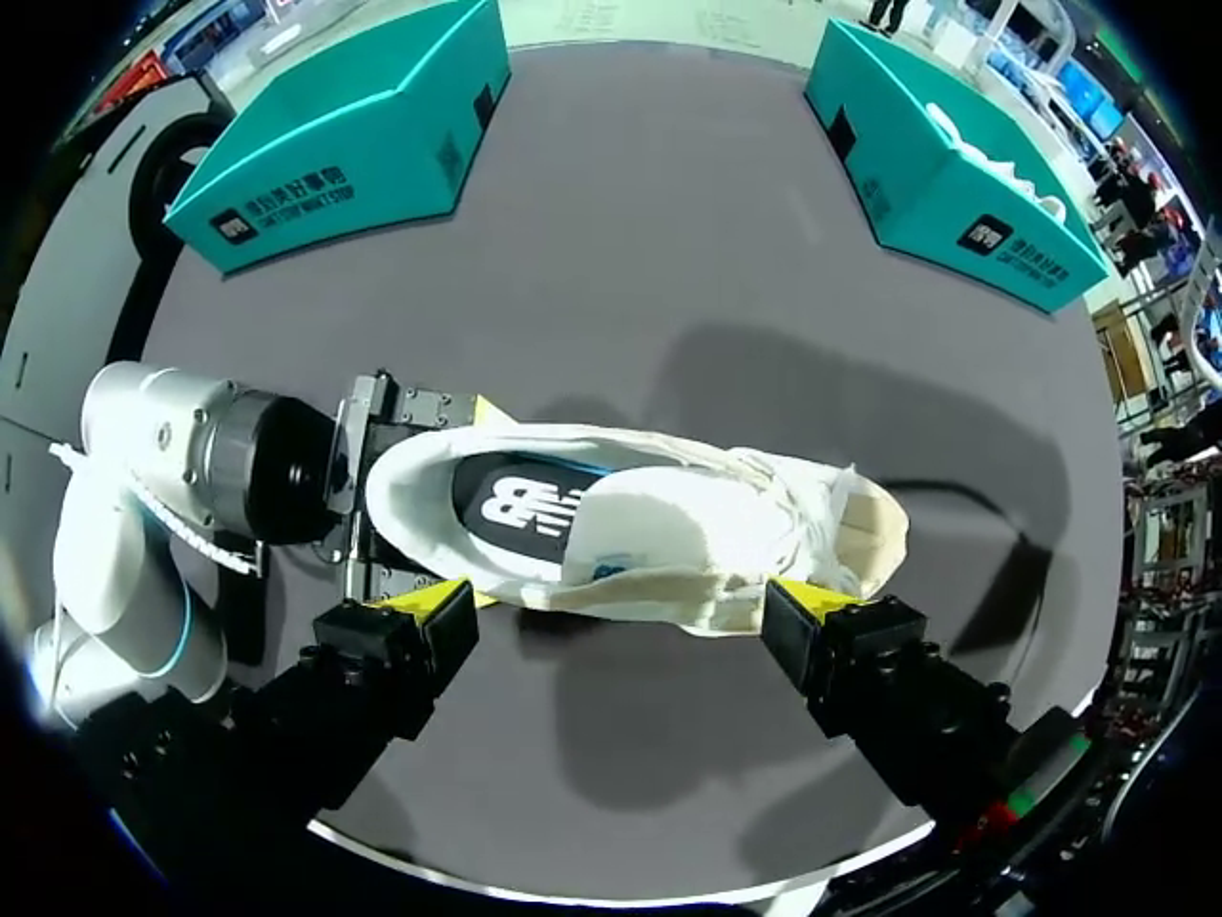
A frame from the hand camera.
Q1. Which is smaller in real life, the white shoe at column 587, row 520 or the white tongue?
A1. white tongue

Q2. As the camera sees it, how much left or right, up or down, and forward or back does the white tongue at column 646, row 516 need to travel to get to the white shoe at column 587, row 520? In mm, please. A rough figure will do. Count left and down and forward as positive.
A2. [22, 1, -3]

